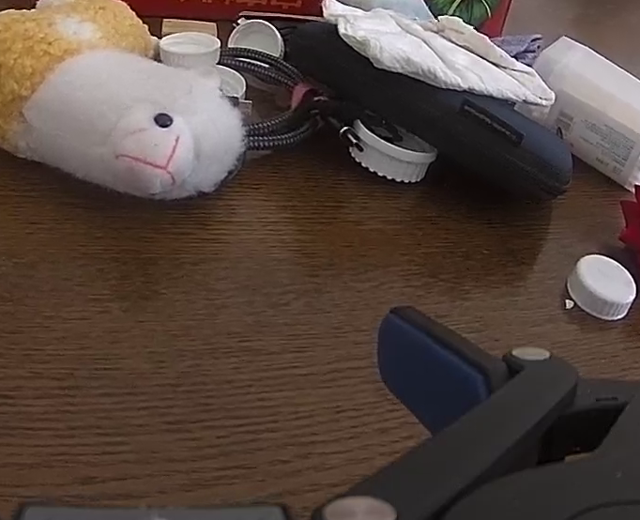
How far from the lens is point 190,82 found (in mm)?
251

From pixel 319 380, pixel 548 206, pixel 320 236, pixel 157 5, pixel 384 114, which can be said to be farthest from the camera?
pixel 157 5

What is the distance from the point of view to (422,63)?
278 mm

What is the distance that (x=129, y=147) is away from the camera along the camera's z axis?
0.23m

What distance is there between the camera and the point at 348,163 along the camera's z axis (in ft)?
1.04

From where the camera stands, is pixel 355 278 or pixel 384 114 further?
pixel 384 114

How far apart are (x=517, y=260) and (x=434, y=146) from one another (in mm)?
60

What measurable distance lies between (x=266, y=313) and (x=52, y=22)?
0.14m

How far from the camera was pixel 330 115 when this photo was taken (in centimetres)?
30.2

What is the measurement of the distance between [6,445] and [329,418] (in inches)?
3.65

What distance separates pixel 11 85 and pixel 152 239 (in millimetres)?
78

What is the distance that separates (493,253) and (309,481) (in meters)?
0.14

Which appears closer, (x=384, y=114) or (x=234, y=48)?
(x=384, y=114)

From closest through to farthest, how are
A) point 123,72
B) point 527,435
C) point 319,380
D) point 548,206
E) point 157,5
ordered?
1. point 527,435
2. point 319,380
3. point 123,72
4. point 548,206
5. point 157,5

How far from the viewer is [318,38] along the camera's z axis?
29.9 cm

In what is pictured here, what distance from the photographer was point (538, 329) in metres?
0.26

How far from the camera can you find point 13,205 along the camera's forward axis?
24.8cm

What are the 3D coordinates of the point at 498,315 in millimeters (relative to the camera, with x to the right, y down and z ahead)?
(67, 22, 257)

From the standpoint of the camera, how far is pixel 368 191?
11.89 inches

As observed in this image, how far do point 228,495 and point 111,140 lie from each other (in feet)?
0.41

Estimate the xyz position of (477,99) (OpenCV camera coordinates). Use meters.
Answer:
(0.068, -0.065, 0.286)

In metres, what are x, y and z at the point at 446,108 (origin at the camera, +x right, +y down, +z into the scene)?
(0.054, -0.061, 0.284)

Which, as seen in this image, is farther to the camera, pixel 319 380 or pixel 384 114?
pixel 384 114
